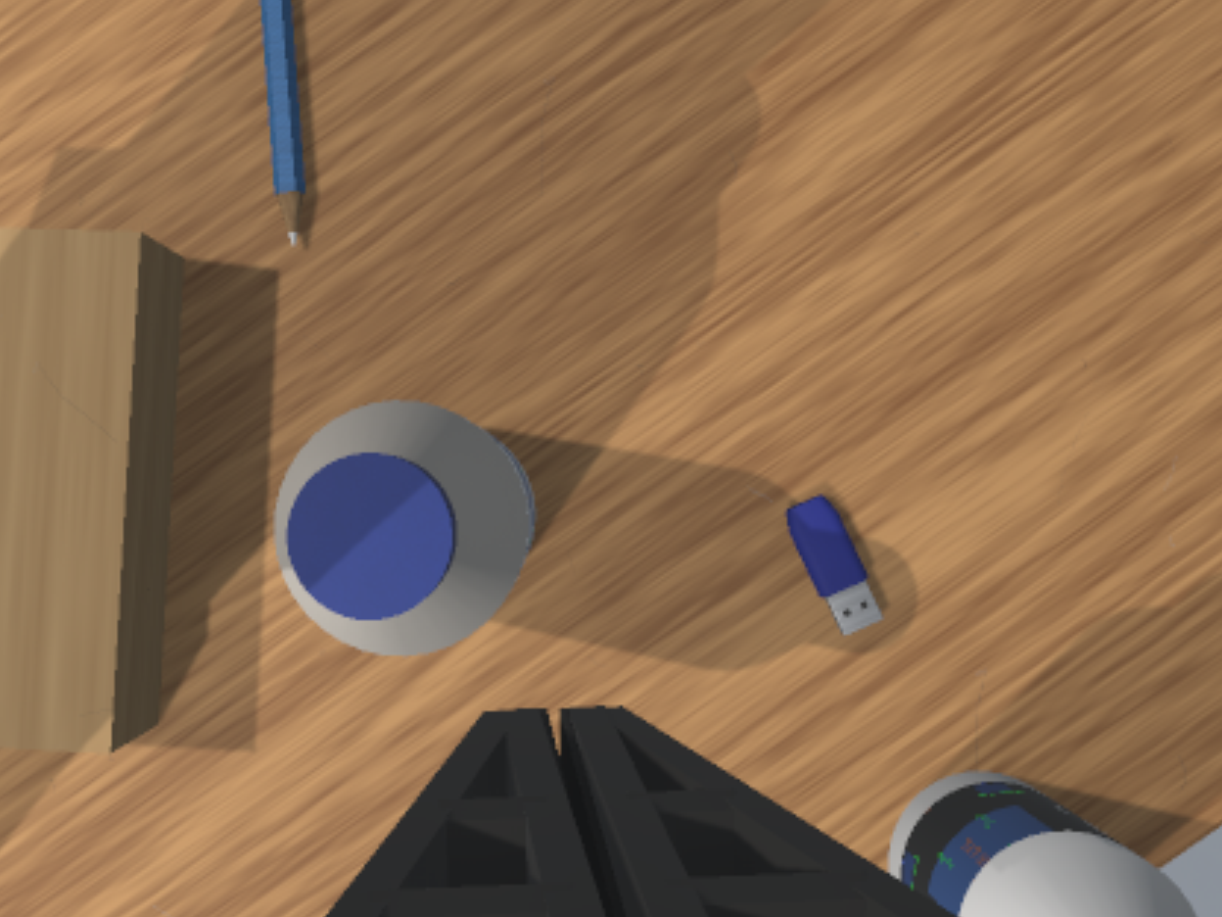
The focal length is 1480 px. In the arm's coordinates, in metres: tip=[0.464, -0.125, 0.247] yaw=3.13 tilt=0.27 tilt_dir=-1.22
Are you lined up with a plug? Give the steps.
Plug: at (832, 562)
Going straight down, the gripper lands at: (558, 564)
Gap right in the image ≈ 0.077 m
Gap up in the image ≈ -0.001 m
Image right, in the arm's axes = (cos(yaw), sin(yaw)) = (cos(3.13), sin(3.13)) = (-1.000, 0.012)
Image up, in the arm's axes = (-sin(yaw), cos(yaw)) = (-0.012, -1.000)
Move = gap right × image right + gap up × image up = 0.077 × (-1.000, 0.012) + (-0.001) × (-0.012, -1.000) = (-0.077, 0.002) m
Goal = tip + move = (0.464, -0.125) + (-0.077, 0.002) = (0.387, -0.123) m
Length of the move = √((-0.077)² + 0.002²) = 0.077 m
Lined up (within 0.02 m)? 0.077 ≥ 0.02, so no
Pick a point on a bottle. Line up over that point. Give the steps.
Bottle: at (403, 527)
Going straight down, the gripper lands at: (558, 564)
Gap right in the image ≈ -0.026 m
Gap up in the image ≈ 0.017 m
Image right, in the arm's axes = (cos(yaw), sin(yaw)) = (cos(3.13), sin(3.13)) = (-1.000, 0.012)
Image up, in the arm's axes = (-sin(yaw), cos(yaw)) = (-0.012, -1.000)
Move = gap right × image right + gap up × image up = -0.026 × (-1.000, 0.012) + 0.017 × (-0.012, -1.000) = (0.026, -0.017) m
Goal = tip + move = (0.464, -0.125) + (0.026, -0.017) = (0.490, -0.142) m
Length of the move = √(0.026² + (-0.017)²) = 0.031 m
Lined up to begin with (within 0.02 m)? 0.031 ≥ 0.02, so no
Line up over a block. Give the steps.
Block: at (54, 489)
Going straight down, the gripper lands at: (558, 564)
Gap right in the image ≈ -0.132 m
Gap up in the image ≈ 0.026 m
Image right, in the arm's axes = (cos(yaw), sin(yaw)) = (cos(3.13), sin(3.13)) = (-1.000, 0.012)
Image up, in the arm's axes = (-sin(yaw), cos(yaw)) = (-0.012, -1.000)
Move = gap right × image right + gap up × image up = -0.132 × (-1.000, 0.012) + 0.026 × (-0.012, -1.000) = (0.132, -0.028) m
Goal = tip + move = (0.464, -0.125) + (0.132, -0.028) = (0.596, -0.153) m
Length of the move = √(0.132² + (-0.028)²) = 0.135 m
Lined up to begin with (within 0.02 m)? 0.135 ≥ 0.02, so no
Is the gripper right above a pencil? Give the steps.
Pencil: at (277, 10)
Going straight down, the gripper lands at: (558, 564)
Gap right in the image ≈ -0.077 m
Gap up in the image ≈ 0.166 m
Image right, in the arm's axes = (cos(yaw), sin(yaw)) = (cos(3.13), sin(3.13)) = (-1.000, 0.012)
Image up, in the arm's axes = (-sin(yaw), cos(yaw)) = (-0.012, -1.000)
Move = gap right × image right + gap up × image up = -0.077 × (-1.000, 0.012) + 0.166 × (-0.012, -1.000) = (0.075, -0.167) m
Goal = tip + move = (0.464, -0.125) + (0.075, -0.167) = (0.539, -0.292) m
Length of the move = √(0.075² + (-0.167)²) = 0.183 m
Lined up (within 0.02 m)? 0.183 ≥ 0.02, so no
